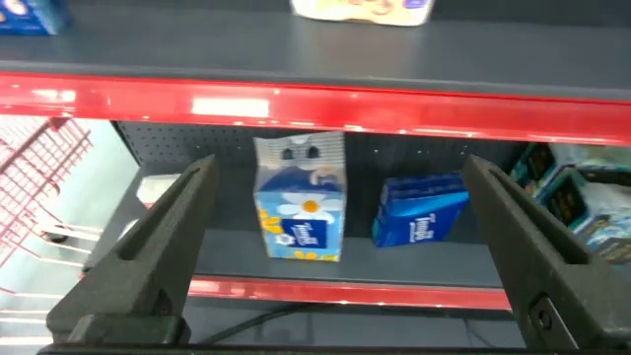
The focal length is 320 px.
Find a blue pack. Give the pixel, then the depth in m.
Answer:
(419,213), 0.595 m

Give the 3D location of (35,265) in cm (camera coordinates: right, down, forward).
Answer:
(-104.3, 32.7, 121.8)

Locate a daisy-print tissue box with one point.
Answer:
(302, 202)

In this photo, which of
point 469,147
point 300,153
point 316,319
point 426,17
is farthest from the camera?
point 316,319

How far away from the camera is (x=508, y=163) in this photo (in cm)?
77.5

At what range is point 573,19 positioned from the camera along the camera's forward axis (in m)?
0.403

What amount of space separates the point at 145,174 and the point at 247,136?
29.0cm

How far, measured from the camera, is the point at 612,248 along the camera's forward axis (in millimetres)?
557

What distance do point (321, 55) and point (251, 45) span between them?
0.076 m

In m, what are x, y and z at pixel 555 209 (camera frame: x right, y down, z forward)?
(0.435, 0.057, 0.590)

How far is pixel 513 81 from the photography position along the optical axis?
29.9cm

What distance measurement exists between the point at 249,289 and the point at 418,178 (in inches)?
15.01

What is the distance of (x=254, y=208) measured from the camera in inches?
29.29

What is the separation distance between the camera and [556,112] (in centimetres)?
29.1

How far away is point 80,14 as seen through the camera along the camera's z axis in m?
0.403

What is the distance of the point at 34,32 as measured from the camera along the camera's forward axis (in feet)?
1.156

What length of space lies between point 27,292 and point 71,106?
4.087 ft

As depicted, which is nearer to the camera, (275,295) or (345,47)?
(345,47)
